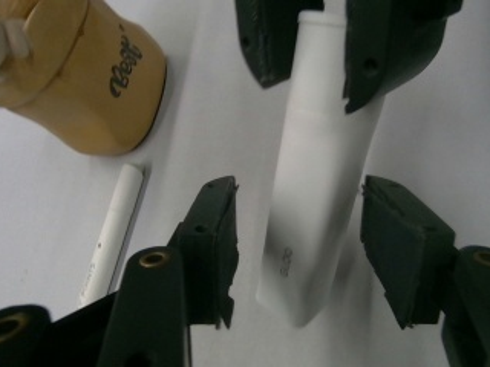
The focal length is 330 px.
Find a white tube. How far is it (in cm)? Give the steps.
Pixel: (326, 135)
Edge pixels: (278, 164), (360, 177)
Size in the image = sqrt((360 - 278)**2 + (177 - 164)**2) = 83 px
Actual size ~ 2.0 cm
Depth = focal length * actual size / size in the image = 330 * 2.0 / 83 = 8.0 cm
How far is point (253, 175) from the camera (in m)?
0.159
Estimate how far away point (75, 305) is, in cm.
18.8
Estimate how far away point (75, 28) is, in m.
0.155
